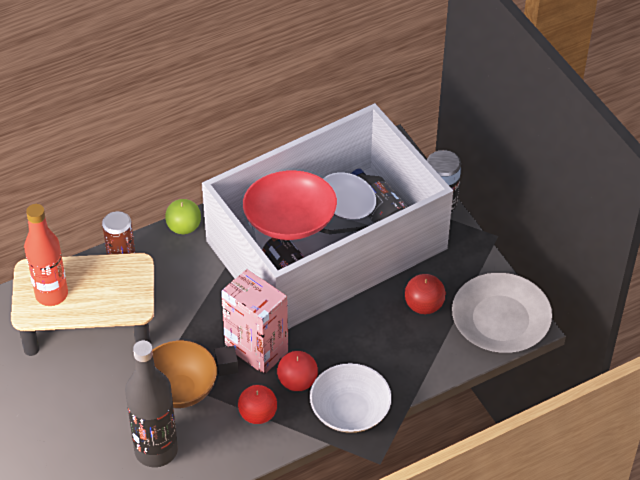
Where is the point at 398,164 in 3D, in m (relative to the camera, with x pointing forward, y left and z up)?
(3.212, -0.150, 0.144)

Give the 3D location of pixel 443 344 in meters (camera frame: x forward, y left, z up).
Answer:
(3.067, -0.225, -0.191)

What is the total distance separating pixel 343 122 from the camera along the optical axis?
10.440 ft

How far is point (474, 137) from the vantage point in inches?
132.16

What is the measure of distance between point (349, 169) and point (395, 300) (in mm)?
314

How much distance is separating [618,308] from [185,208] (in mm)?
830

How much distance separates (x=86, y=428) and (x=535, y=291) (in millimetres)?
860

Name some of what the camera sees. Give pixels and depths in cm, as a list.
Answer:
- plate (502, 312): 310.8 cm
- can (118, 233): 306.1 cm

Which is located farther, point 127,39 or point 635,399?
point 127,39

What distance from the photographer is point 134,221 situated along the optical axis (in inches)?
165.93

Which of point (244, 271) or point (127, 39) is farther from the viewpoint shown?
point (127, 39)

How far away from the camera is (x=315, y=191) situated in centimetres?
313.7

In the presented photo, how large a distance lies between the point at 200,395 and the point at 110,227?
366 millimetres

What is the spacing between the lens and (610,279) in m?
3.056

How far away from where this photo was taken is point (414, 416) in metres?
3.852

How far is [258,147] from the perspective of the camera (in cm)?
437.4

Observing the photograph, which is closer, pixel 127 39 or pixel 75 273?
pixel 75 273

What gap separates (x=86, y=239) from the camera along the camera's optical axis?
4.177m
